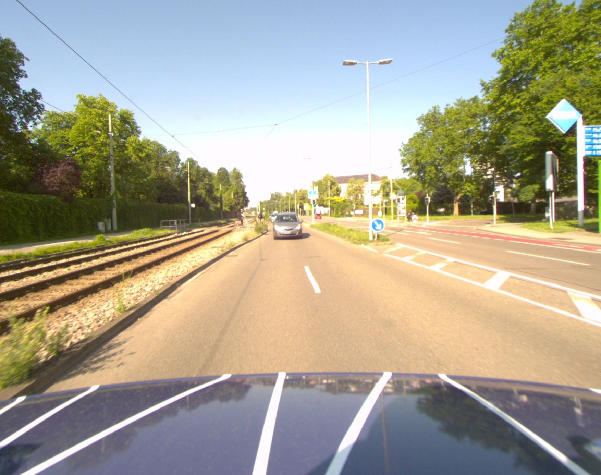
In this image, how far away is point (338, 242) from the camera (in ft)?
55.0

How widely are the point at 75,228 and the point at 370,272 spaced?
22.7 m

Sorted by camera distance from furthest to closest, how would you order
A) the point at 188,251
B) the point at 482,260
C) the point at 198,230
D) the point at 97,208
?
the point at 198,230, the point at 97,208, the point at 188,251, the point at 482,260

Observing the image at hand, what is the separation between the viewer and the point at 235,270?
947cm

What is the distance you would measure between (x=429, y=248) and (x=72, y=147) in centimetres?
4044

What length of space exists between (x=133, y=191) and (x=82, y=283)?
33176 millimetres

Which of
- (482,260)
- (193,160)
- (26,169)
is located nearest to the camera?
(482,260)

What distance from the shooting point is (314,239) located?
18588 mm

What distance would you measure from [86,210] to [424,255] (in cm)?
2381

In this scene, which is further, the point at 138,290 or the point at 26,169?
the point at 26,169

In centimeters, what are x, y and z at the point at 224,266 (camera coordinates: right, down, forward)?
(-253, 92, 1011)

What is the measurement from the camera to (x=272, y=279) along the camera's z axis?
8.00 meters

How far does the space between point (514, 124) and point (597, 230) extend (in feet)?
58.7

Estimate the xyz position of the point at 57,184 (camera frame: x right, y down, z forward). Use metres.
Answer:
(-17.52, -3.75, 21.12)

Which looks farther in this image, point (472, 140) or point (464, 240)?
point (472, 140)

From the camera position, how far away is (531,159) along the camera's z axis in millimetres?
27029

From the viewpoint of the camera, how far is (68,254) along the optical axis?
13.3 meters

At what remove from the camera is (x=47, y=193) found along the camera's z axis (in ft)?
64.8

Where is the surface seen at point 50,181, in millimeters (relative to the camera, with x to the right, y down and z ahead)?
(-16711, -3739, 19548)

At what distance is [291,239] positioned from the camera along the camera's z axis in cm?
2001

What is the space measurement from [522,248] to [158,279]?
46.2 feet

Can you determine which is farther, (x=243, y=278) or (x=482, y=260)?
(x=482, y=260)

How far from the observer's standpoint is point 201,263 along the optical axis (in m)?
10.5
